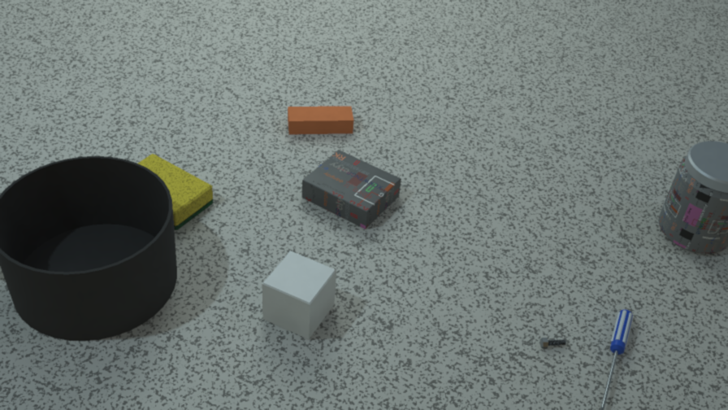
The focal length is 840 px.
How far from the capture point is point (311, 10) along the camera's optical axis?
1.330 metres

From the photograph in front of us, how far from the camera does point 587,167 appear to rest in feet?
3.512

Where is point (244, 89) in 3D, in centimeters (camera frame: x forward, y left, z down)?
(115.1, 16.4, -15.9)

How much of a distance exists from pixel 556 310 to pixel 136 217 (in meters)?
0.460

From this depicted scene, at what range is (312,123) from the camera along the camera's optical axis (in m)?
1.073

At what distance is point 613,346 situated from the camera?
836 mm

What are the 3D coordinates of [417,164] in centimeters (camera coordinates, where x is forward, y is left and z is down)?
(105.2, -6.7, -5.0)

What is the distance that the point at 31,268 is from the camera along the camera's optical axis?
74.7 centimetres

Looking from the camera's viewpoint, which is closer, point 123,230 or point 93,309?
point 93,309

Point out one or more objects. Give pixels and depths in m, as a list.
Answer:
- bolt (551, 342): 0.840 m
- block (320, 119): 1.073 m
- box (351, 189): 0.964 m

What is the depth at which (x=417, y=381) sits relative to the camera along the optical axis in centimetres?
80.1

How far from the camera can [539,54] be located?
1.276m

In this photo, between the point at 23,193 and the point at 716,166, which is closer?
the point at 23,193

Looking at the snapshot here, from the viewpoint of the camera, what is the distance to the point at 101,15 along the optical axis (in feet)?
4.173

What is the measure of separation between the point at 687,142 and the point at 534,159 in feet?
0.734

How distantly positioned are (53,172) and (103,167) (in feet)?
0.163

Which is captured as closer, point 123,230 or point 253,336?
point 253,336

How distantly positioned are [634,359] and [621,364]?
0.051ft
